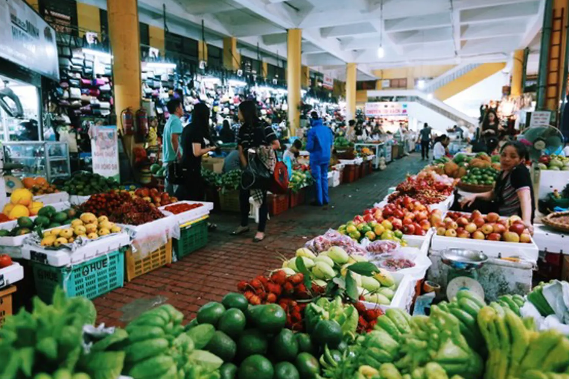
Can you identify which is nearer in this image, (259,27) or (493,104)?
(259,27)

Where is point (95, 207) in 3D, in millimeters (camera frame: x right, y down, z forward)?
(-2156, 201, 4443)

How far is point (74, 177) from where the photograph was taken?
19.1ft

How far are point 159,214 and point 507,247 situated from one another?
358cm

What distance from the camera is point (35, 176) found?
6.62 m

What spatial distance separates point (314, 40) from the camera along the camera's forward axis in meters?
15.3

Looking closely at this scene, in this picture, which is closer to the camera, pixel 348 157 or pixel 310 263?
pixel 310 263

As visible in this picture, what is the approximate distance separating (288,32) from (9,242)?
12.0 m

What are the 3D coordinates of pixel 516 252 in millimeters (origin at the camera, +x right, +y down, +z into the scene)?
(1905, 515, 3212)

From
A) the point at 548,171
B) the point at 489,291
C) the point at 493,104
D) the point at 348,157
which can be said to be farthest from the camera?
the point at 493,104

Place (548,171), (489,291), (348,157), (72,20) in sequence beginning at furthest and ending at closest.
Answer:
(348,157) → (72,20) → (548,171) → (489,291)

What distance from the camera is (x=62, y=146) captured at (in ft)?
22.4

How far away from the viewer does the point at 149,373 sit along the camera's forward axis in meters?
1.11

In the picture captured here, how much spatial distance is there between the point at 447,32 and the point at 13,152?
1617cm

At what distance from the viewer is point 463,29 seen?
52.1ft

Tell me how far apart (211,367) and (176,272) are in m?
3.26

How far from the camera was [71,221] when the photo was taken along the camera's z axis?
393 centimetres

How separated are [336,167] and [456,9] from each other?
5760 millimetres

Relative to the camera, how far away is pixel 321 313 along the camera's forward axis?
1777mm

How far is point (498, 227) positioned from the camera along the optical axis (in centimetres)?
351

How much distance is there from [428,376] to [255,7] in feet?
37.2

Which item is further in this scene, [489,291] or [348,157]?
[348,157]

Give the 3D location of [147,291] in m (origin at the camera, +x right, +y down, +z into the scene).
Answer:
(-1.40, 1.04, 4.01)
